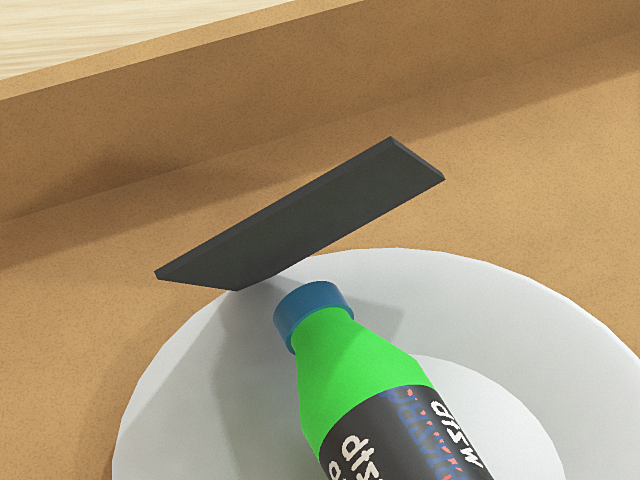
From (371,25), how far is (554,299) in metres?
0.157

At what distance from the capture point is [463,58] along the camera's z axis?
2.298ft

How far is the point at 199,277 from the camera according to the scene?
53.9cm

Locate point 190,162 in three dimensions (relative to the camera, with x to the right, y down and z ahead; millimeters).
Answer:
(-61, -37, 667)

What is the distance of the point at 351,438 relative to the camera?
50.4 centimetres

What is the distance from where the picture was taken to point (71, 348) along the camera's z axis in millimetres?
595

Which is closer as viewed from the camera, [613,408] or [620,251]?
[613,408]

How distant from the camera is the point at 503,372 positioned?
1.924 ft

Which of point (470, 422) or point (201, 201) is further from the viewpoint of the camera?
point (201, 201)

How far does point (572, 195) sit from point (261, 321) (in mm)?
170

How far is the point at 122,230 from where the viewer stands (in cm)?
64.0

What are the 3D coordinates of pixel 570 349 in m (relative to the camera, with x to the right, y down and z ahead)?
(0.104, 0.046, 0.587)

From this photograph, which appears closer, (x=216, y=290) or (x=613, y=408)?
(x=613, y=408)

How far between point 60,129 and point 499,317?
8.16 inches

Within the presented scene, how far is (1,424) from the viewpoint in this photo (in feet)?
1.864

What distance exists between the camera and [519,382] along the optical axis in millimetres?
583

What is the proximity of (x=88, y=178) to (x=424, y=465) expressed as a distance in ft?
0.777
